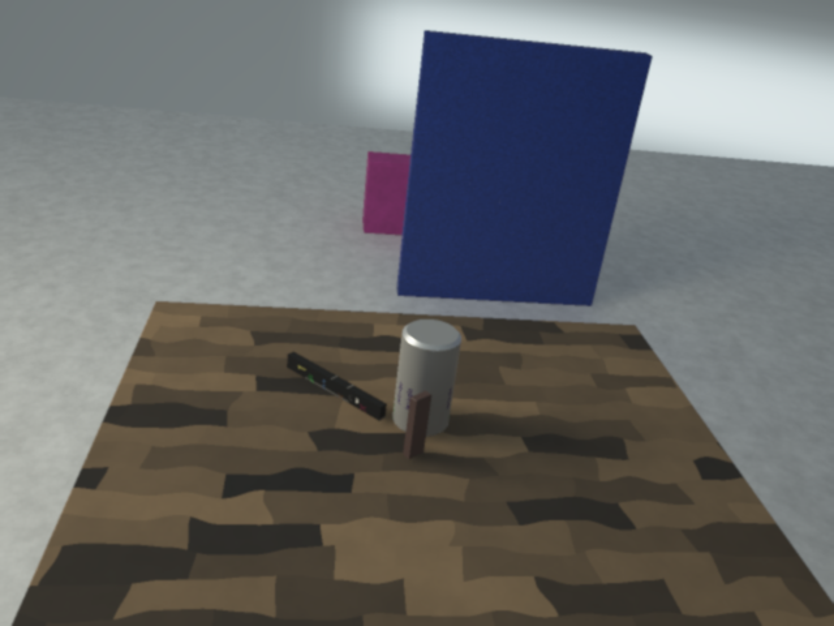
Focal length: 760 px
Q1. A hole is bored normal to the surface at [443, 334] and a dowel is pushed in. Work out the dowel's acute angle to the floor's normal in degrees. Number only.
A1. 0

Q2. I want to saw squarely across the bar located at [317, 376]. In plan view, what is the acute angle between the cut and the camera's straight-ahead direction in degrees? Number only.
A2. 38

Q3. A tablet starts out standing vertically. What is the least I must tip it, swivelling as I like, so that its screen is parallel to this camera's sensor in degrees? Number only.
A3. 28

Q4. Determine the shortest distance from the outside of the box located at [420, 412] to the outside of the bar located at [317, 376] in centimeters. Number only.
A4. 6.2

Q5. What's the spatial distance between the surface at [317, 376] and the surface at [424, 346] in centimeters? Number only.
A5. 18.2

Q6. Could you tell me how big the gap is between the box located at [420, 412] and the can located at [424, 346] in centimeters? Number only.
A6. 1.7

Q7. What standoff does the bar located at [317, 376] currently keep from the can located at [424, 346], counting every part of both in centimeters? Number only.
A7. 0.8

